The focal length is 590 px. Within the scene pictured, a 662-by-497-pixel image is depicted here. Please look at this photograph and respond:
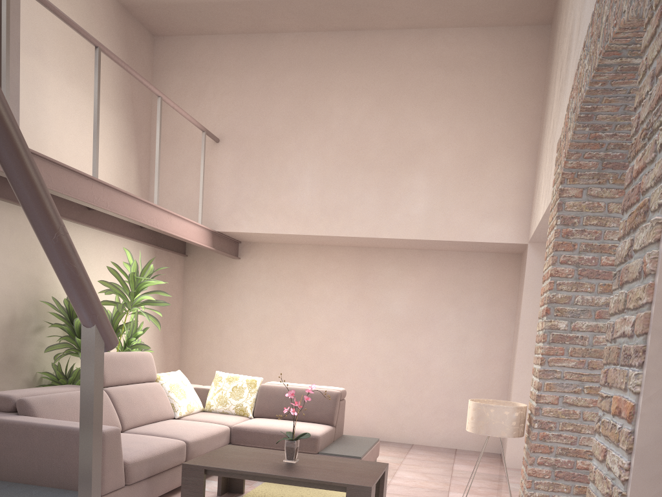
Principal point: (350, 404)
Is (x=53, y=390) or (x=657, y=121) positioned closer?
(x=657, y=121)

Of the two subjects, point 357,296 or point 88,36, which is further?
point 357,296

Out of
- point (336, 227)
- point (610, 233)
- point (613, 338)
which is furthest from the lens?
point (336, 227)

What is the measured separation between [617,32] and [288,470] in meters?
2.72

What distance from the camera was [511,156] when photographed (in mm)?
5729

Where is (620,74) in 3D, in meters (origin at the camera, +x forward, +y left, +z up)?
(2.66, -1.22, 1.50)

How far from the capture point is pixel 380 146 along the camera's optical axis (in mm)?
5973

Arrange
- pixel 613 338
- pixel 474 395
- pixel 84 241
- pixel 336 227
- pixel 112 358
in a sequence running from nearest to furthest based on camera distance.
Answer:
pixel 613 338 < pixel 112 358 < pixel 84 241 < pixel 336 227 < pixel 474 395

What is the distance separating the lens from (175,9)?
5760 mm

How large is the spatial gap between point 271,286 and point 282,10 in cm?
278

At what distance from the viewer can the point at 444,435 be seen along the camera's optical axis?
6819mm

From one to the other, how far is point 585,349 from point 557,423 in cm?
48

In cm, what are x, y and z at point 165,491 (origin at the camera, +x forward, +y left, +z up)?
(399, 126, -59)

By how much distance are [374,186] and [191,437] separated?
3326 millimetres

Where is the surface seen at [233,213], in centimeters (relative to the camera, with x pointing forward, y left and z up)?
(636, 127, 207)

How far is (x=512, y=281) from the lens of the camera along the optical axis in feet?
21.3

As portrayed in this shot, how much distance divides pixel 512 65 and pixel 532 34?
12.2 inches

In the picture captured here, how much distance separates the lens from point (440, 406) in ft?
22.3

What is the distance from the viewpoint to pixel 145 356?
494 centimetres

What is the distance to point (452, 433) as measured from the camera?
6797 millimetres

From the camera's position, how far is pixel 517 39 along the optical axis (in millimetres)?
5615

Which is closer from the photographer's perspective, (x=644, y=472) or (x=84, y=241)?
(x=644, y=472)

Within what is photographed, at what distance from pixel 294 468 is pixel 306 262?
3.85 m
